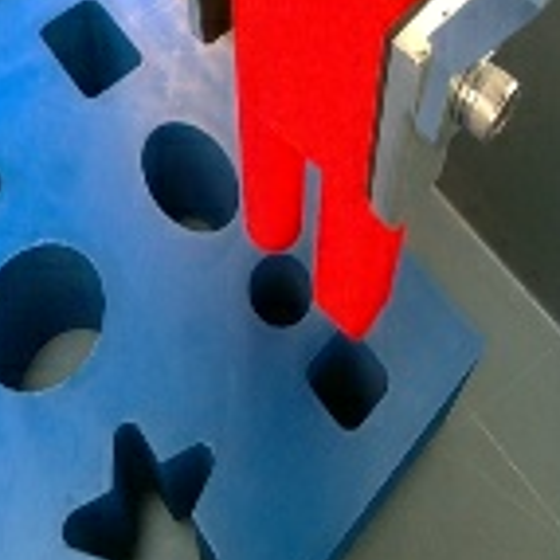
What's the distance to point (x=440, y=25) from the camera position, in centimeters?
10.0
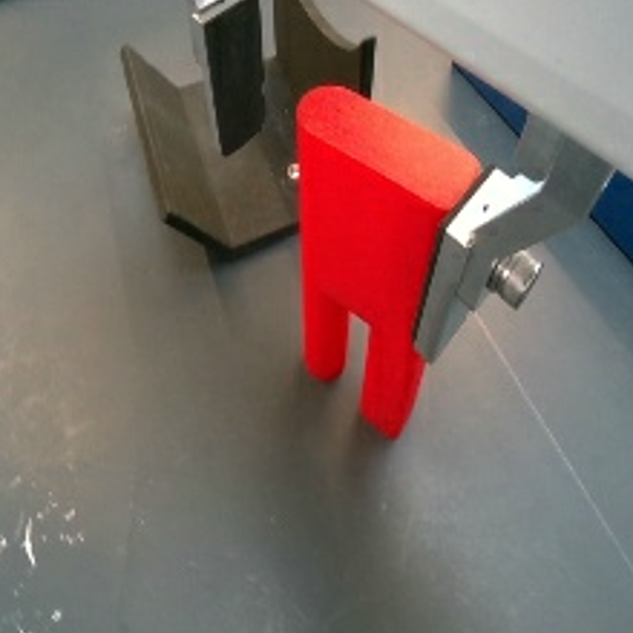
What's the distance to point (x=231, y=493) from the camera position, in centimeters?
18.2
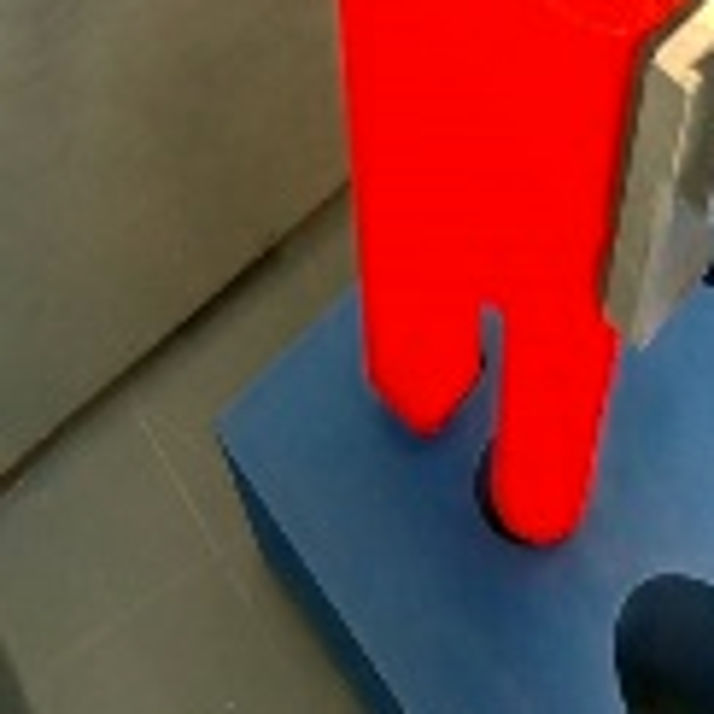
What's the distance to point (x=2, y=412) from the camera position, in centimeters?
26.9
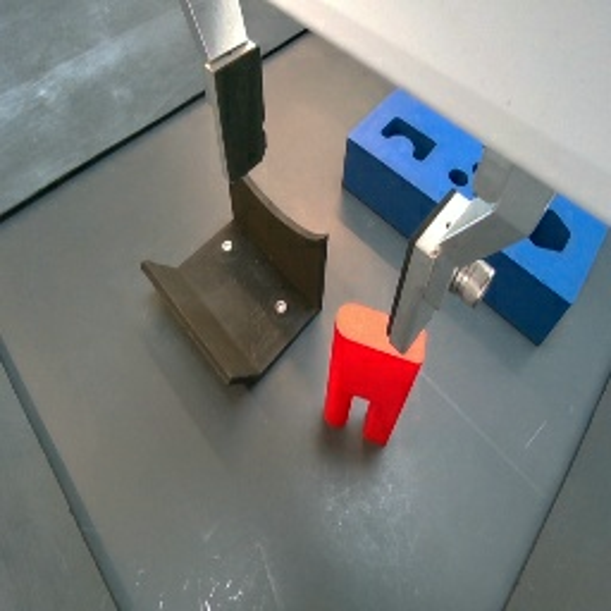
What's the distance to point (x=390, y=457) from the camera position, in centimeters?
28.6
